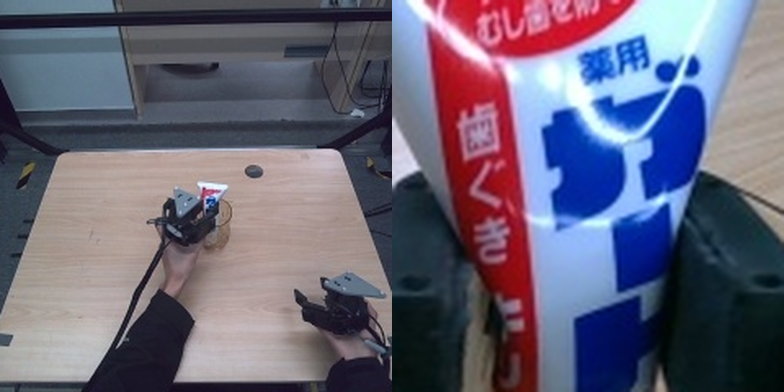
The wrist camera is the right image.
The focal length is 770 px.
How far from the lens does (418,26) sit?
0.073 m

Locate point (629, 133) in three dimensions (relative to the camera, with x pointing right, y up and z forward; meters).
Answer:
(0.004, 0.006, 0.081)

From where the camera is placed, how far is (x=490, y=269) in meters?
0.082

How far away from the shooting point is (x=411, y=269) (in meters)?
0.076

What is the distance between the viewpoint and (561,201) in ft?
0.264

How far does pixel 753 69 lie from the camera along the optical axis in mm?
381

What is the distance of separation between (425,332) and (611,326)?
0.022m

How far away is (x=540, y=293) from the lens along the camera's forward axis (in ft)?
0.271

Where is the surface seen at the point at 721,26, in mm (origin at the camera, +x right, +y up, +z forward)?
(14, 18, 83)

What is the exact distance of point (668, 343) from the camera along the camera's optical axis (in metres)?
0.093

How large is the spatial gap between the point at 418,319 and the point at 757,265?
3.4cm

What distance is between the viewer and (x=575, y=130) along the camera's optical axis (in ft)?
0.258

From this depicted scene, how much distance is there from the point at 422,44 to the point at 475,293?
1.06 inches

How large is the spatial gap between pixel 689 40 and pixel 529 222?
2.5 cm

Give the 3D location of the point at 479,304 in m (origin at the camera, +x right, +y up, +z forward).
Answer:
(-0.012, -0.012, 0.083)

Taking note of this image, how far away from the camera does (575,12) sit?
2.98 inches

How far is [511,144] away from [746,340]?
3.0 cm
